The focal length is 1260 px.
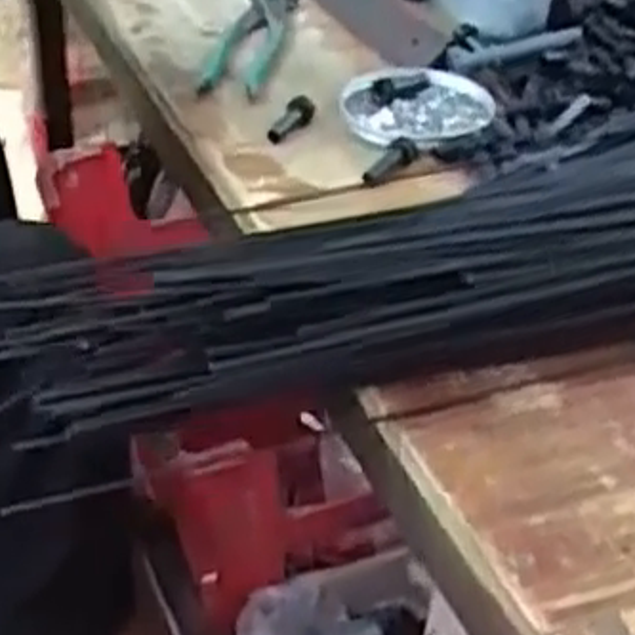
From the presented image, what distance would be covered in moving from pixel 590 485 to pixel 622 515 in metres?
0.019

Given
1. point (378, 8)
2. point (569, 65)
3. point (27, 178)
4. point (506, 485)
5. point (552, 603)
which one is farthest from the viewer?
point (27, 178)

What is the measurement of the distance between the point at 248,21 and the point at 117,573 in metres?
0.389

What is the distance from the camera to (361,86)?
76.5cm

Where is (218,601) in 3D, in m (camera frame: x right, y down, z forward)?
(-0.089, 0.252, 1.133)

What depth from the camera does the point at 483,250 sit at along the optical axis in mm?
559

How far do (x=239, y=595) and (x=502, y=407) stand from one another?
2.032ft

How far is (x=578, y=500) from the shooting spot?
0.508m

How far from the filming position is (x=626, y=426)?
54.8 centimetres

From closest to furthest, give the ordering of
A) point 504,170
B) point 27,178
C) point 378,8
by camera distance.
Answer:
point 504,170
point 378,8
point 27,178

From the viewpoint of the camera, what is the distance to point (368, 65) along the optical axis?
2.571 feet

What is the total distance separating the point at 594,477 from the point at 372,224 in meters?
0.148

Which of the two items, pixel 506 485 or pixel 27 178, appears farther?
pixel 27 178

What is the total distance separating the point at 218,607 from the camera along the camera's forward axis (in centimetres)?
113.7

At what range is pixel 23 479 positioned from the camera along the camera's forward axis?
82.3cm

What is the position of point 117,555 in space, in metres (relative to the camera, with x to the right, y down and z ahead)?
(-0.137, 0.162, 0.862)

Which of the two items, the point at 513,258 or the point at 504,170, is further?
the point at 504,170

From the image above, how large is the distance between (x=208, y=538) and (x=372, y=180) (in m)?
0.491

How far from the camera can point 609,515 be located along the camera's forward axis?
50.1 cm

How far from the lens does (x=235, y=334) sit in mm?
534

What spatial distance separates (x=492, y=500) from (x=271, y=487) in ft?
1.669

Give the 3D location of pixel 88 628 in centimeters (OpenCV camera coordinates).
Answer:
(-16.2, 21.9, 89.6)
